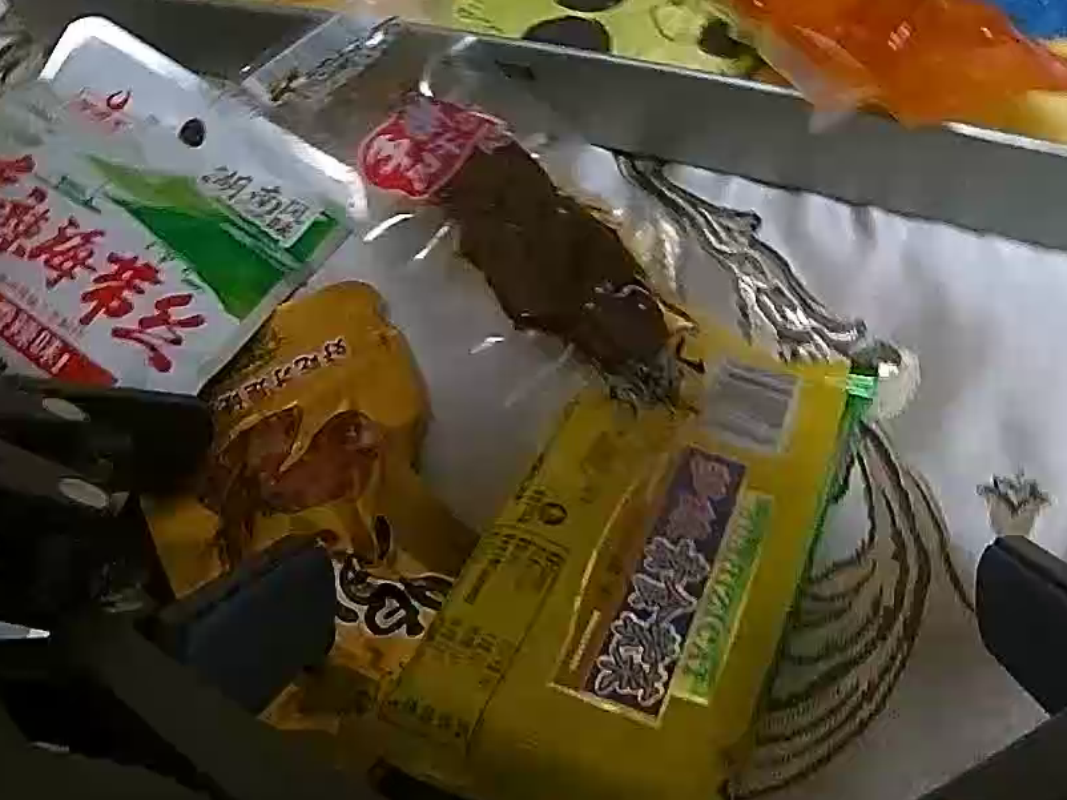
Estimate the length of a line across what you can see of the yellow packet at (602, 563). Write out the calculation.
Actual span ~ 4.9 cm
Edges: (491, 526), (787, 625)
Span in pixels = sqrt((787 - 491)**2 + (625 - 526)**2) = 312 px
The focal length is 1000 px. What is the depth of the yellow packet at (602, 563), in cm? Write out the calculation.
Depth = focal length * actual span / span in pixels = 1000 * 4.9 / 312 = 15.7 cm
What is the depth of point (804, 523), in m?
0.163
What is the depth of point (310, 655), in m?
0.117
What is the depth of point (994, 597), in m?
0.121
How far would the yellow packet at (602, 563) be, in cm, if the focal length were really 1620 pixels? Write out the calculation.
Depth = focal length * actual span / span in pixels = 1620 * 4.9 / 312 = 25.4 cm
